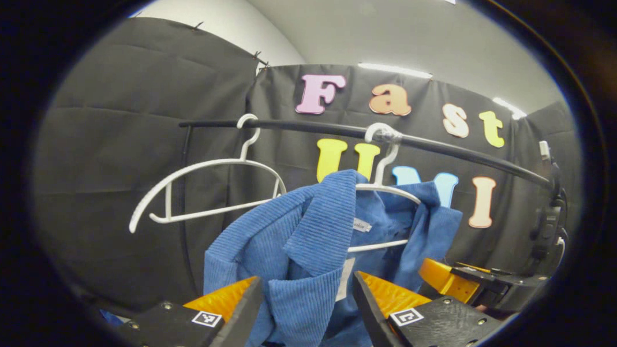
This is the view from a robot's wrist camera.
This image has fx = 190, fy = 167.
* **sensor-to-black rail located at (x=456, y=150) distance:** 188 mm
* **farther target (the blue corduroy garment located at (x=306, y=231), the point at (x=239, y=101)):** the point at (x=239, y=101)
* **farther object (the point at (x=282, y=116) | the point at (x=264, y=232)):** the point at (x=282, y=116)
